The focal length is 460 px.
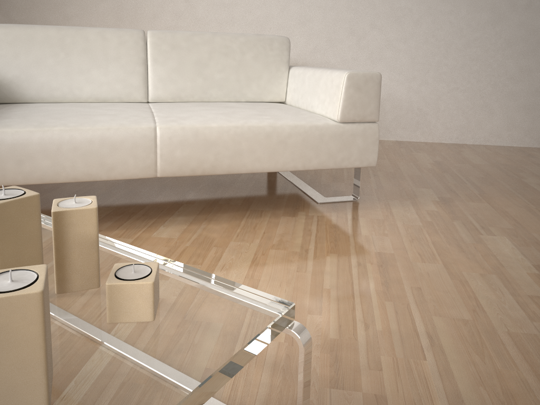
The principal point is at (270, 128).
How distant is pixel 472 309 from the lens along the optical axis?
1185 millimetres

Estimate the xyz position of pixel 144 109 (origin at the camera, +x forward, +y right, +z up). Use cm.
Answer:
(187, -51, 8)

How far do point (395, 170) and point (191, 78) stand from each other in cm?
128

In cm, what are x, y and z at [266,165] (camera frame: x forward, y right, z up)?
(175, -1, -14)

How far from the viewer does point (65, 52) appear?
2068 millimetres

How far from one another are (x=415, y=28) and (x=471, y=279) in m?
2.48

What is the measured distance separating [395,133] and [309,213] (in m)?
1.94

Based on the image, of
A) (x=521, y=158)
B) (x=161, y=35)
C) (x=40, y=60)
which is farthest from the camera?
(x=521, y=158)

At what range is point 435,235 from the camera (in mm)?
1673

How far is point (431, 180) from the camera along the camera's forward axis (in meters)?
2.44

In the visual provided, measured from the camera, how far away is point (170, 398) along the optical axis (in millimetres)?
513

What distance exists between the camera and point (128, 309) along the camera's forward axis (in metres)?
0.65

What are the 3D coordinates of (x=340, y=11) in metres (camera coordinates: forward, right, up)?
(3.53, 0.54, 0.89)

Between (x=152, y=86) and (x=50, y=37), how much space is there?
49 cm

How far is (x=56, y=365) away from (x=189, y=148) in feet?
3.65

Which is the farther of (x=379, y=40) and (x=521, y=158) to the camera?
(x=379, y=40)

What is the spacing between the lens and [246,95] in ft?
7.57

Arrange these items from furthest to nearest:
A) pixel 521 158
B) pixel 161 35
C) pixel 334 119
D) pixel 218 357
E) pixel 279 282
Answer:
pixel 521 158 → pixel 161 35 → pixel 334 119 → pixel 279 282 → pixel 218 357

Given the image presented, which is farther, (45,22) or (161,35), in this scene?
(45,22)

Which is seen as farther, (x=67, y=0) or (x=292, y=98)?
(x=67, y=0)

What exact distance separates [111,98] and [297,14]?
189 cm

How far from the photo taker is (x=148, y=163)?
5.31ft

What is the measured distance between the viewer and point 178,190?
2.15 meters
